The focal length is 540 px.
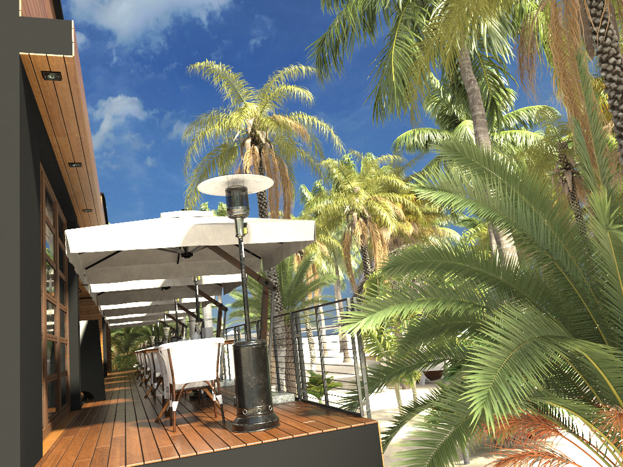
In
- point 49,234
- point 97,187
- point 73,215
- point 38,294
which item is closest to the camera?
point 38,294

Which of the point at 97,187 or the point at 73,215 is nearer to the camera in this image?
the point at 97,187

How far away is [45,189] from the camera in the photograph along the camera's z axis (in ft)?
20.8

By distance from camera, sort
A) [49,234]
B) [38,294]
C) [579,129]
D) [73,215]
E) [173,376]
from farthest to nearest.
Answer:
[73,215] > [49,234] > [579,129] > [173,376] > [38,294]

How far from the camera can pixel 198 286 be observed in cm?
1074

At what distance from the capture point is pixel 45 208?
6.27 meters

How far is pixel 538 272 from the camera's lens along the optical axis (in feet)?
20.4

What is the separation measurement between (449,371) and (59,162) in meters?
8.07

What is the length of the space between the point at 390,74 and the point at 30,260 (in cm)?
1050

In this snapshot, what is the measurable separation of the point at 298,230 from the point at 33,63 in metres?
2.78

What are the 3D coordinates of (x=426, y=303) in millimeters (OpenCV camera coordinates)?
(969, 680, 4556)

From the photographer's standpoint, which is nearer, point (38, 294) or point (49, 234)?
point (38, 294)

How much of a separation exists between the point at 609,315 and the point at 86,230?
188 inches

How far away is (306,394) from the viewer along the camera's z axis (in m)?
6.05

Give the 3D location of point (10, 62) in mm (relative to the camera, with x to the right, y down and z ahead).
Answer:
(-2206, -1180, 3955)

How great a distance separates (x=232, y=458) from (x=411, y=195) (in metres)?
26.2

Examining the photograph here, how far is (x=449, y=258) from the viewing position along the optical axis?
5725 millimetres

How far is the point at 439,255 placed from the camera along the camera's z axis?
5.79 m

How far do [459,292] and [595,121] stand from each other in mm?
1996

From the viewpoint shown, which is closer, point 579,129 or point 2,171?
point 2,171

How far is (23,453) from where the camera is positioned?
354cm

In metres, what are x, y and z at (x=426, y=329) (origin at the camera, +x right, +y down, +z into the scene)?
(1.36, 1.26, 6.39)

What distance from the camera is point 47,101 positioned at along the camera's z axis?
4.76 metres
